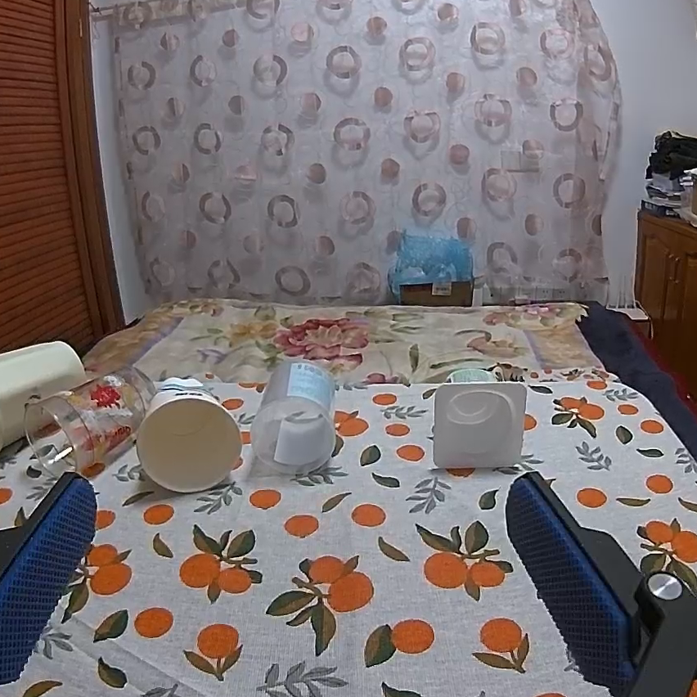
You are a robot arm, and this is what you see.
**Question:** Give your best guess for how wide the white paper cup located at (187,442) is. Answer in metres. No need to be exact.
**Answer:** 0.07 metres.

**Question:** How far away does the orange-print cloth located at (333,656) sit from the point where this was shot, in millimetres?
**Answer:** 201 millimetres.

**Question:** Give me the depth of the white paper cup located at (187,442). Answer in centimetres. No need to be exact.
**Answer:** 32 centimetres.

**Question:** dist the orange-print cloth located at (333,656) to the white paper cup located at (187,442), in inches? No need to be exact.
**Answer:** 7 inches.

